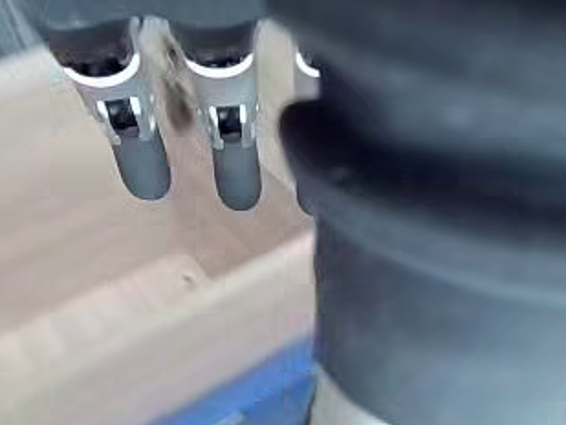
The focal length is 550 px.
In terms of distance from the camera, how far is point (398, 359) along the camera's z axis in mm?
100

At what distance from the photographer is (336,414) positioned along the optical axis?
0.114 metres

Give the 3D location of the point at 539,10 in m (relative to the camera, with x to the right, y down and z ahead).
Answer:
(0.029, -0.022, 0.066)

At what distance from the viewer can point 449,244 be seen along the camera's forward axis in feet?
0.269

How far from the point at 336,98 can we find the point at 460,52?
0.023 meters

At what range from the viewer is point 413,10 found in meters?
0.069

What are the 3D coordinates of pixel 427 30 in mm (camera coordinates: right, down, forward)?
(17, -21, 69)

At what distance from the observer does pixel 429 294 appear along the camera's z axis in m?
0.091

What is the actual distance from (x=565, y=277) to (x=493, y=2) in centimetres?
4.0

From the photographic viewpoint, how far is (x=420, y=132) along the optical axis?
79 millimetres

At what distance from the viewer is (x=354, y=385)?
0.108m

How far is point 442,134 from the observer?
0.078 meters

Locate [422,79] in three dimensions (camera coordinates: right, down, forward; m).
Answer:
(0.018, -0.016, 0.073)

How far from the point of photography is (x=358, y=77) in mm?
79
